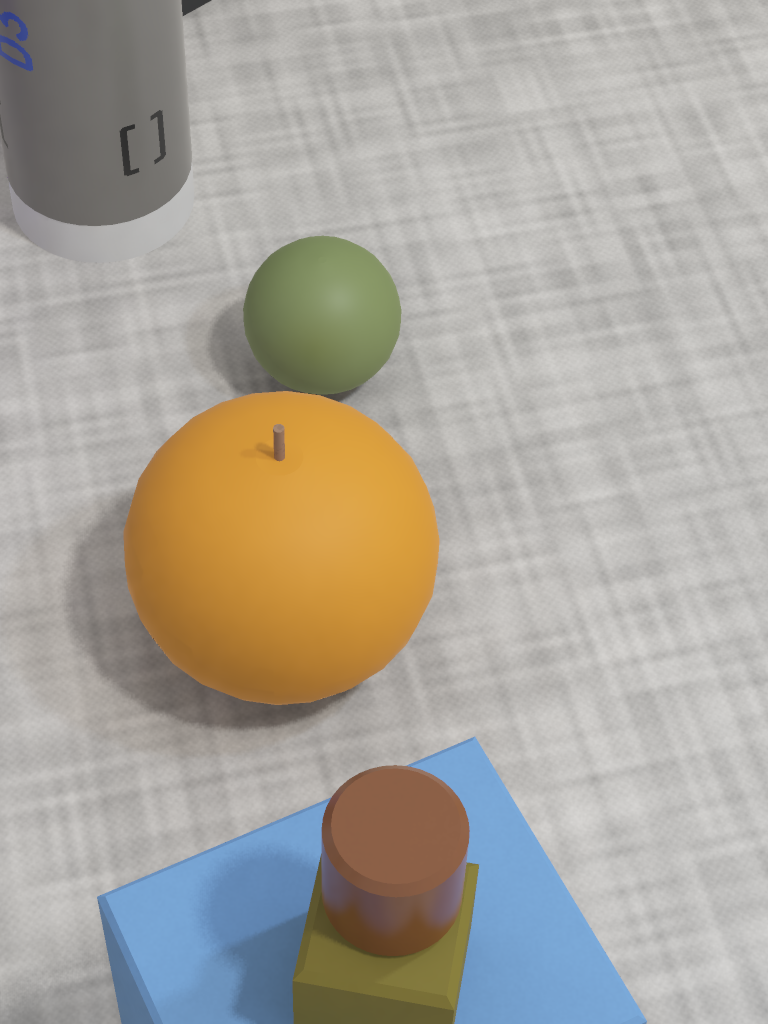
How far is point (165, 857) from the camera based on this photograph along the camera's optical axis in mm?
475

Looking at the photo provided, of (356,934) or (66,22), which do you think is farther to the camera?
(66,22)

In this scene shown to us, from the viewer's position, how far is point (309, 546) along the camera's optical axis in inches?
17.79

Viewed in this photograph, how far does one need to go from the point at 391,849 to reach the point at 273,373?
276 millimetres

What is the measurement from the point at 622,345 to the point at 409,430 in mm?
69

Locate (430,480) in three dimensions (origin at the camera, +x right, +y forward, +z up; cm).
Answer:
(1.2, 54.5, 0.8)

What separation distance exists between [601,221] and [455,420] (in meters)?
0.090

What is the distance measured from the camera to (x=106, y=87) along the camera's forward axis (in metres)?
0.540

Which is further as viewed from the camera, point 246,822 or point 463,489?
point 463,489

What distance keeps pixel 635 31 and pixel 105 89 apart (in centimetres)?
20.0

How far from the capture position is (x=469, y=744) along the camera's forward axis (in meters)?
0.348

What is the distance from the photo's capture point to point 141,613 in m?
0.476

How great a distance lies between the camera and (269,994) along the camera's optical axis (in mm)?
320

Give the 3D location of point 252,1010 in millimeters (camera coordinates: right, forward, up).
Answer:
(-21, 318, -78)

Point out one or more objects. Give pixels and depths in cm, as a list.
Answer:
- ball (322, 315): 53.0 cm

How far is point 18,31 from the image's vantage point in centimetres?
52.7

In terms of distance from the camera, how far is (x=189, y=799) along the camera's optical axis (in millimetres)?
485

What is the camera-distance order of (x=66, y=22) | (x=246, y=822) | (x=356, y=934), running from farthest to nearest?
(x=66, y=22) → (x=246, y=822) → (x=356, y=934)
